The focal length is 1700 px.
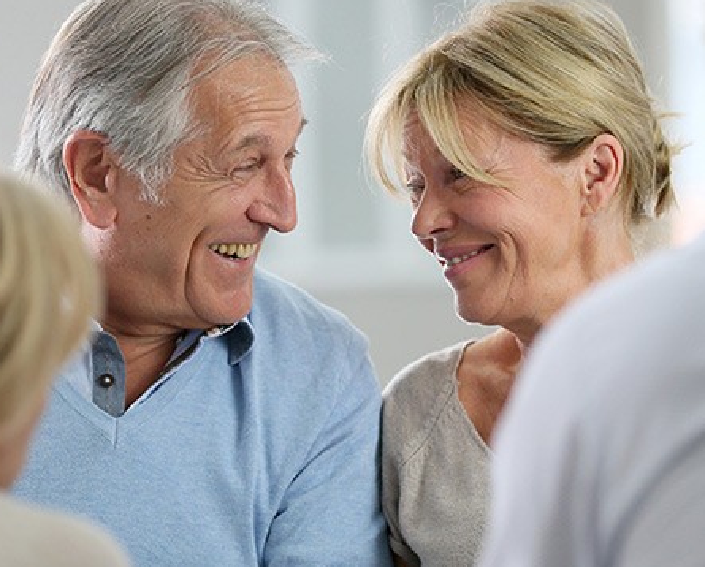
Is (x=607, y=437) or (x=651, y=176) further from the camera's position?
(x=651, y=176)

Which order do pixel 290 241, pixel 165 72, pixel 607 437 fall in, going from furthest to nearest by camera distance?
pixel 290 241, pixel 165 72, pixel 607 437

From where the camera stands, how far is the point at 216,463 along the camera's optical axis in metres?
2.19

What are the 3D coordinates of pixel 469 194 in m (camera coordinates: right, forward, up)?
(0.16, 2.28, 0.12)

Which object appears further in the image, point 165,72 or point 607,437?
point 165,72

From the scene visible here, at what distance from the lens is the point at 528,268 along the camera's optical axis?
7.51 feet

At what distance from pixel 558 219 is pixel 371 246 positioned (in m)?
5.28

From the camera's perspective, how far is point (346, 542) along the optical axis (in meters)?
2.21

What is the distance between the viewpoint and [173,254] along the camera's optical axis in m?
2.21

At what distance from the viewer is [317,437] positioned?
224cm

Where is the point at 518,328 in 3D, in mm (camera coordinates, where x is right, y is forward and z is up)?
(226, 2311, -61)

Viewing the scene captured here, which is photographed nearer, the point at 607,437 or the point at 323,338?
the point at 607,437

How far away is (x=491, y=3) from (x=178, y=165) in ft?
1.67

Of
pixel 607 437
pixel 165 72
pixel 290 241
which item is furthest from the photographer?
pixel 290 241

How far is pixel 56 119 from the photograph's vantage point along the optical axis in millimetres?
2291

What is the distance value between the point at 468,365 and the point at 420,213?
23cm

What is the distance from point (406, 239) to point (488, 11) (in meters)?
5.22

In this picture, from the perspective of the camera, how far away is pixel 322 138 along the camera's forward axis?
24.8 ft

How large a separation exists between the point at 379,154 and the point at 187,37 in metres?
0.34

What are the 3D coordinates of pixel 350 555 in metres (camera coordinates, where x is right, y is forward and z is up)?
(0.00, 2.21, -0.35)

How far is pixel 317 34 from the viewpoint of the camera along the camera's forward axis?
7522mm

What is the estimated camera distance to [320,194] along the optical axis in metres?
7.58

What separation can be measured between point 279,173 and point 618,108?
0.47m
